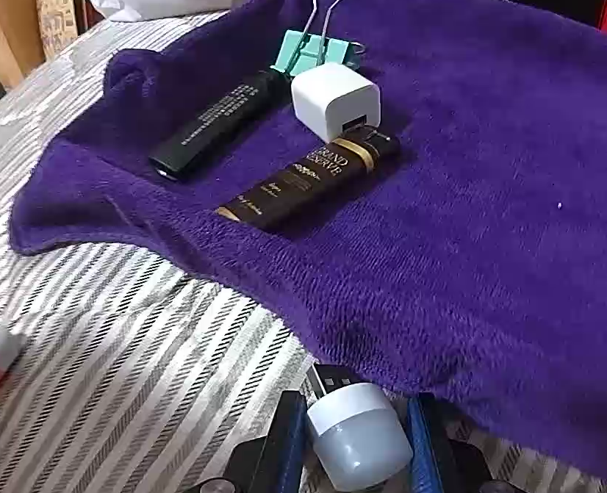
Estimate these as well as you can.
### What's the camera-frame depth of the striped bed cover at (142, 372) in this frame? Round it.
14 cm

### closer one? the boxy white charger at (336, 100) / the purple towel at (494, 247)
The purple towel

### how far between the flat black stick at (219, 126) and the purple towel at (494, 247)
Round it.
13 cm

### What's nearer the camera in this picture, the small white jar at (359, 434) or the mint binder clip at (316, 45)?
The small white jar

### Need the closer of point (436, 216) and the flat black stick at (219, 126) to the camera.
Point (436, 216)

